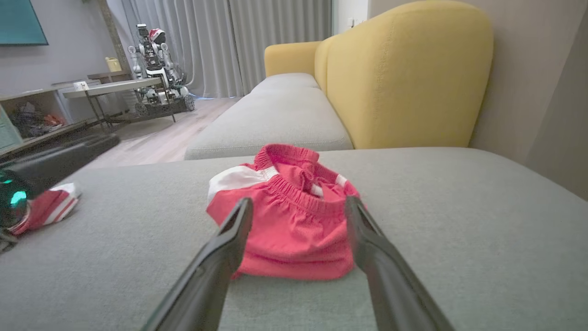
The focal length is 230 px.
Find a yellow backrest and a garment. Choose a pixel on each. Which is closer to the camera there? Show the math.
Yellow backrest: at (409, 61), depth: about 53.8 cm
Garment: at (296, 248), depth: about 21.5 cm
Depths: 21.5 < 53.8
Answer: garment
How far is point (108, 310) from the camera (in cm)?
21.9
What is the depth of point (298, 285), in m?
0.227
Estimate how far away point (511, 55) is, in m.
0.498
